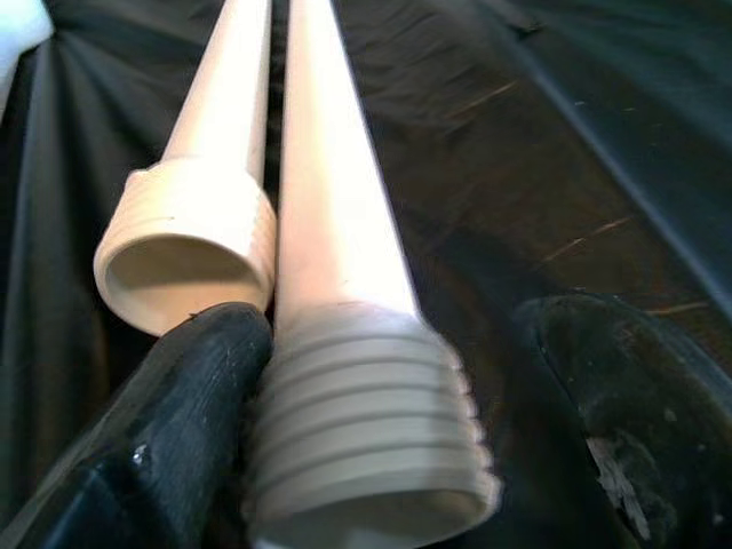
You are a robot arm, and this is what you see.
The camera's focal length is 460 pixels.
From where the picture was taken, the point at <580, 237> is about 0.131 m away.
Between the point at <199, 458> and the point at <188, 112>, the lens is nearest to the point at <199, 458>.
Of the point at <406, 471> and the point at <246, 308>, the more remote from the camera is the point at <246, 308>.
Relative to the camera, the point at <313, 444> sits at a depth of 0.069 m.
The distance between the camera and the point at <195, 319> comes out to 0.085 m.
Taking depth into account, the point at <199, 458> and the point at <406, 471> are 0.030 m apart.
